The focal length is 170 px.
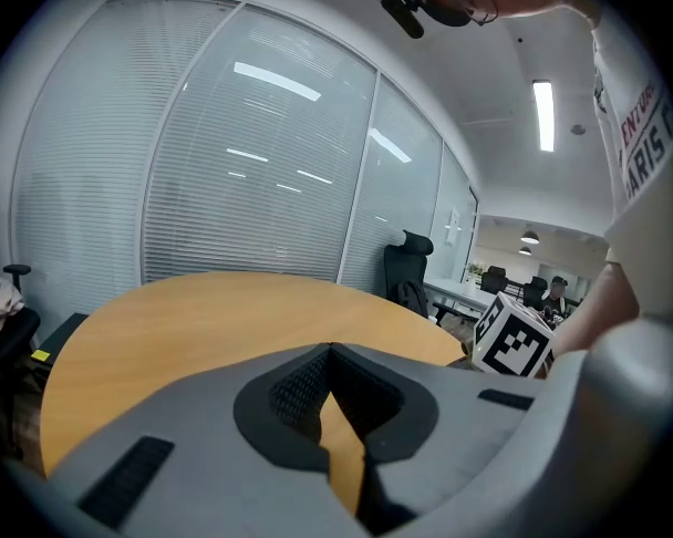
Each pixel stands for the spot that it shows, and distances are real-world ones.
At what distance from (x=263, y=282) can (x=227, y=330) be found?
1.200 feet

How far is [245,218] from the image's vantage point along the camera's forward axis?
2.273 feet

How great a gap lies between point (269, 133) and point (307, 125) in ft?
0.700

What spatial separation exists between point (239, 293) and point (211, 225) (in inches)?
14.98

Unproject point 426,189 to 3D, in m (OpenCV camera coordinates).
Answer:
(0.870, -0.752, 1.404)

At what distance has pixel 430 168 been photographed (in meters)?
1.370

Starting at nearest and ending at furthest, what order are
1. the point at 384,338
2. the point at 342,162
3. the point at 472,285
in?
the point at 384,338 < the point at 342,162 < the point at 472,285

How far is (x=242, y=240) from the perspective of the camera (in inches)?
28.12

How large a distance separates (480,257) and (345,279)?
3601 mm

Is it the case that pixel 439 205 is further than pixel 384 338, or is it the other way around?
pixel 439 205

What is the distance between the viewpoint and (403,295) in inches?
43.35

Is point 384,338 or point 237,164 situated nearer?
point 384,338

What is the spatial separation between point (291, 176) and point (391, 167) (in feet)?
2.517

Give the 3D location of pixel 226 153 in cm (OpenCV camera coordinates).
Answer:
(-48.2, -51.0, 55.8)

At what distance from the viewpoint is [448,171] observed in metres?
1.604

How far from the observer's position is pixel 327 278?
103.2cm

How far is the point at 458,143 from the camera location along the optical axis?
1656mm

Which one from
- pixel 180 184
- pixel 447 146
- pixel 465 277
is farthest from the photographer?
pixel 465 277

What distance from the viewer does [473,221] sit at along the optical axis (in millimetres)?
2553

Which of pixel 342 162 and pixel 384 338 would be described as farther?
pixel 342 162

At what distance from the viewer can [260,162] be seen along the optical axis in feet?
2.138

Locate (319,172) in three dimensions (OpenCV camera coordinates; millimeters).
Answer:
(-90, -525, 821)

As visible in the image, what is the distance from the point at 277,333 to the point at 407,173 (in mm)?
1453
